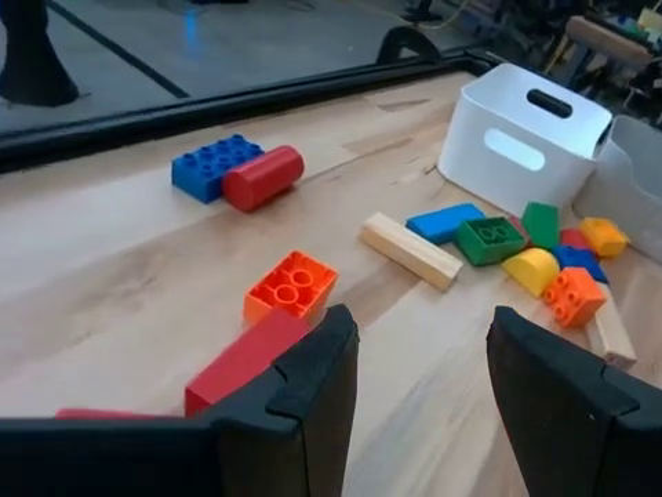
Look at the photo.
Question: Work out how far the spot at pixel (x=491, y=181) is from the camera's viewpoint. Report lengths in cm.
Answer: 40.9 cm or so.

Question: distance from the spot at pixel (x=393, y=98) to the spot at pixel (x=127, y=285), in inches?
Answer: About 16.0 in.

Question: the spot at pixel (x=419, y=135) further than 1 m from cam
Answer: no

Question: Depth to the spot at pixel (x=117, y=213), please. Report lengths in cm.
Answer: About 30.1 cm.

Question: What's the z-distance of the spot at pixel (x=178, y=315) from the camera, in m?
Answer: 0.253 m.

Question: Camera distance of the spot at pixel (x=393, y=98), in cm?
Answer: About 55.4 cm from the camera.

